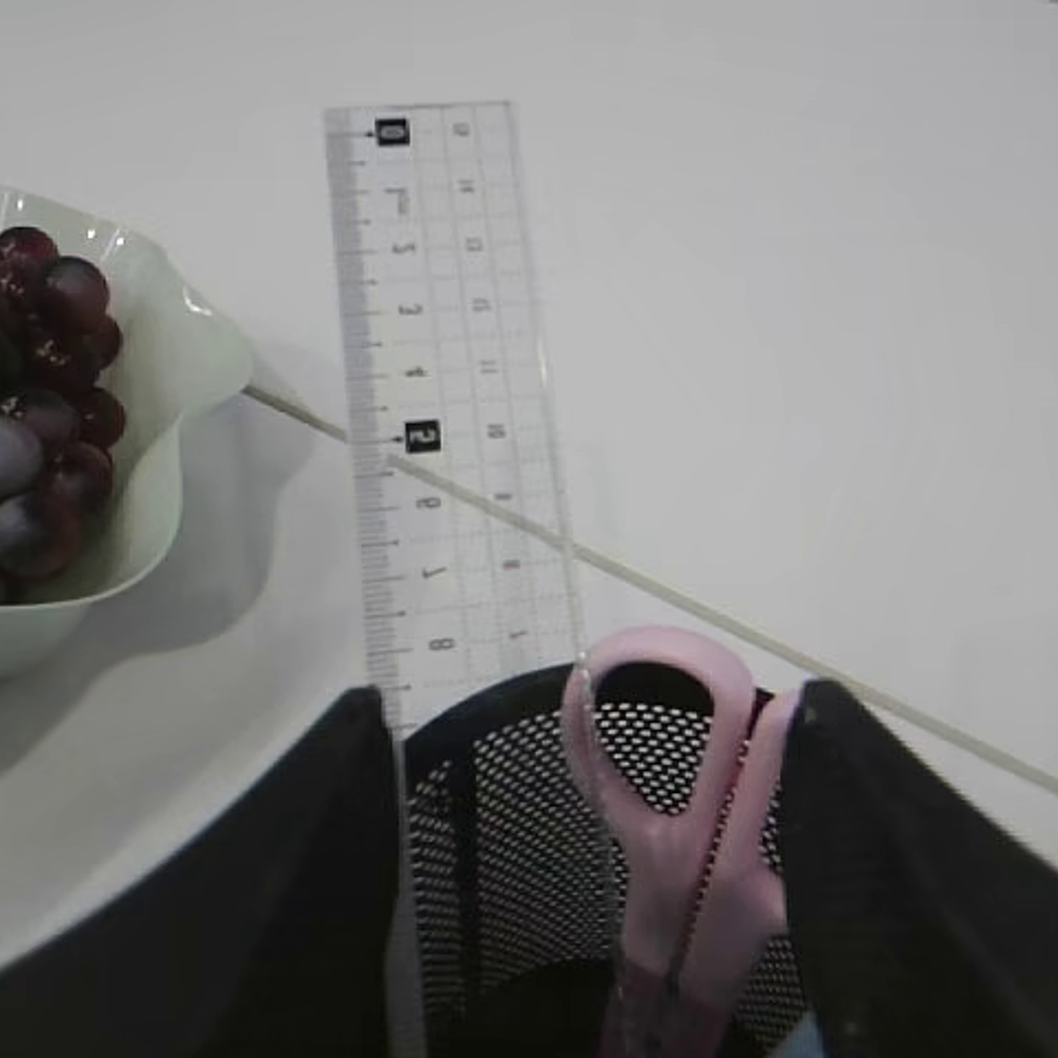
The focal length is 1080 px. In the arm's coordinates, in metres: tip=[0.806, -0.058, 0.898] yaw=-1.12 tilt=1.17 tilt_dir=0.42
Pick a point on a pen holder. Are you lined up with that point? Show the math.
Pen holder: at (494, 871)
Going straight down, the gripper lands at: (536, 1017)
Offset right in the image ≈ -0.010 m
Offset up in the image ≈ 0.007 m
Image right, in the arm's axes = (cos(yaw), sin(yaw)) = (cos(-1.12), sin(-1.12)) = (0.436, -0.900)
Image up, in the arm's axes = (-sin(yaw), cos(yaw)) = (0.900, 0.436)
Move = offset right × image right + offset up × image up = -0.010 × (0.436, -0.900) + 0.007 × (0.900, 0.436) = (0.002, 0.012) m
Goal = tip + move = (0.806, -0.058) + (0.002, 0.012) = (0.808, -0.046) m
Distance to move = √(0.002² + 0.012²) = 0.012 m
Lined up (within 0.02 m)? 0.012 < 0.02, so yes
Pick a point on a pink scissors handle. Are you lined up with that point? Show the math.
Pink scissors handle: at (666, 847)
Going straight down, the gripper lands at: (536, 1017)
Offset right in the image ≈ 0.015 m
Offset up in the image ≈ 0.003 m
Image right, in the arm's axes = (cos(yaw), sin(yaw)) = (cos(-1.12), sin(-1.12)) = (0.436, -0.900)
Image up, in the arm's axes = (-sin(yaw), cos(yaw)) = (0.900, 0.436)
Move = offset right × image right + offset up × image up = 0.015 × (0.436, -0.900) + 0.003 × (0.900, 0.436) = (0.009, -0.012) m
Goal = tip + move = (0.806, -0.058) + (0.009, -0.012) = (0.815, -0.070) m
Distance to move = √(0.009² + (-0.012)²) = 0.015 m
Lined up (within 0.02 m)? 0.015 < 0.02, so yes
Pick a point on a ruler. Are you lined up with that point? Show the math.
Ruler: at (470, 600)
Going straight down, the gripper lands at: (536, 1017)
Offset right in the image ≈ -0.015 m
Offset up in the image ≈ 0.027 m
Image right, in the arm's axes = (cos(yaw), sin(yaw)) = (cos(-1.12), sin(-1.12)) = (0.436, -0.900)
Image up, in the arm's axes = (-sin(yaw), cos(yaw)) = (0.900, 0.436)
Move = offset right × image right + offset up × image up = -0.015 × (0.436, -0.900) + 0.027 × (0.900, 0.436) = (0.018, 0.025) m
Goal = tip + move = (0.806, -0.058) + (0.018, 0.025) = (0.824, -0.033) m
Distance to move = √(0.018² + 0.025²) = 0.031 m
Lined up (within 0.02 m)? 0.031 ≥ 0.02, so no
